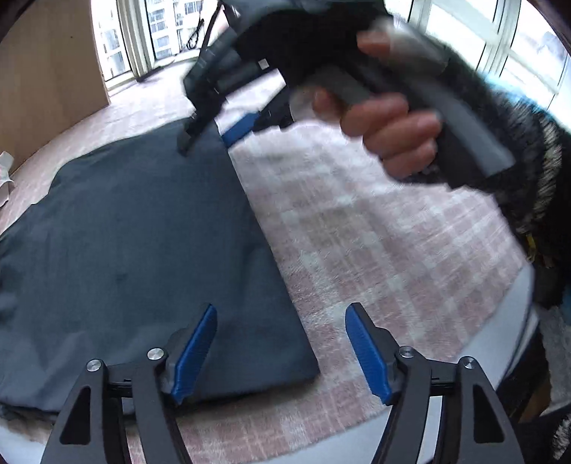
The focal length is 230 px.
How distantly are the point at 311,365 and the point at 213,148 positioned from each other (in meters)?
0.191

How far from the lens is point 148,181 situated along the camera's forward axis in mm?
171

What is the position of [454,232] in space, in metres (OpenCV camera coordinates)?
(0.163, -0.002, 0.179)

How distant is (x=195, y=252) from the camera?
5.64 inches

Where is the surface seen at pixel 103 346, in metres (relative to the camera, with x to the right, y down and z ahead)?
(-0.120, 0.073, 0.102)

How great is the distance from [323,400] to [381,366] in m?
0.070

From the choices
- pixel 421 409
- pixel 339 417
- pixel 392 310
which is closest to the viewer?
pixel 421 409

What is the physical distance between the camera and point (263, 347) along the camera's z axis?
117mm

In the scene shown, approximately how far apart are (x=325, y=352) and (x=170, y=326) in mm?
95

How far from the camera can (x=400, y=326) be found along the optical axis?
5.28 inches

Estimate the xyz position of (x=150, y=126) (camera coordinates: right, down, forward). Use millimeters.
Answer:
(-177, -142, 245)

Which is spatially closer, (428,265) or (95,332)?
(95,332)

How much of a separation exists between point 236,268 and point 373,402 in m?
0.124

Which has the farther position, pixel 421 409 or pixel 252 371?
pixel 252 371

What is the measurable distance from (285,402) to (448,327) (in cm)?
13.0

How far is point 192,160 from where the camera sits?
0.609 feet

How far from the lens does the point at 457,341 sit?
0.126m

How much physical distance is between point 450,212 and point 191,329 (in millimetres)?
241

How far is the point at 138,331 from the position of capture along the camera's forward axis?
0.114 metres

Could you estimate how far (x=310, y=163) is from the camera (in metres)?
0.208

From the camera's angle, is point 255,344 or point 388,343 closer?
point 388,343

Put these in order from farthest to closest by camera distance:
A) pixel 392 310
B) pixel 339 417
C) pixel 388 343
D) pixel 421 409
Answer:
pixel 392 310 > pixel 339 417 > pixel 388 343 > pixel 421 409

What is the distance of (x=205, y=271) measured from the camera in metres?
0.138
